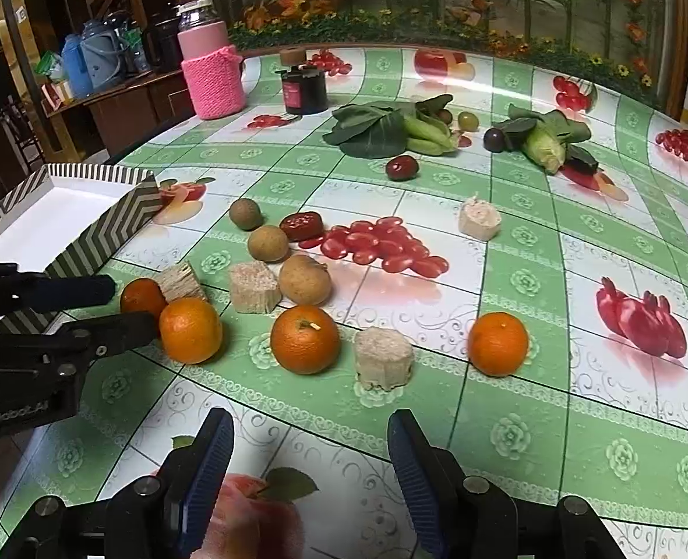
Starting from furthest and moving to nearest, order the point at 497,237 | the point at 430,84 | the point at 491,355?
1. the point at 430,84
2. the point at 497,237
3. the point at 491,355

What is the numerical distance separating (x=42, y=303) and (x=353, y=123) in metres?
0.317

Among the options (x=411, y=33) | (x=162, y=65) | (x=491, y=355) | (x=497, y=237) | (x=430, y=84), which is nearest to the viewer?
(x=491, y=355)

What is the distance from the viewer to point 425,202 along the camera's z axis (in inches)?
10.35

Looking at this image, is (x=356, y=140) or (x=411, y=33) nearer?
(x=356, y=140)

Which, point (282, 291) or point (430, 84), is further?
point (430, 84)

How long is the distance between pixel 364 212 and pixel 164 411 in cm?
18.4

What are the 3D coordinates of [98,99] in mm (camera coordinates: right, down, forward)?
(-1052, -856, 1177)

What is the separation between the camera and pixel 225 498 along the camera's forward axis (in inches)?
4.68

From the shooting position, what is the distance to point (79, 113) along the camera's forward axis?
1461 millimetres

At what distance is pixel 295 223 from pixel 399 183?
0.346ft

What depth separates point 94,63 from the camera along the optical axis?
1.053 m

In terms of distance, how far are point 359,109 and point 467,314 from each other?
10.08 inches

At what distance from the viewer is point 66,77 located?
1158mm

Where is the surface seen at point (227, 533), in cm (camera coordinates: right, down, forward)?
(-4.4, 9.8, 10.8)

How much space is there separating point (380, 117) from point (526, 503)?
1.059ft

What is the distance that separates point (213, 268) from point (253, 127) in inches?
10.37

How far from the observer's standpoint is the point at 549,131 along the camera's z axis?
30.5 cm

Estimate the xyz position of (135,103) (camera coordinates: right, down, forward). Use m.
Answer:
(-0.832, -0.767, 1.182)

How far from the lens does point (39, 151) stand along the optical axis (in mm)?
2963

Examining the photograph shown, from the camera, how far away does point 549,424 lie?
0.454 feet

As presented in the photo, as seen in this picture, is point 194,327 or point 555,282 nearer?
point 194,327

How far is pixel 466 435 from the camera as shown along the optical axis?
13.8cm
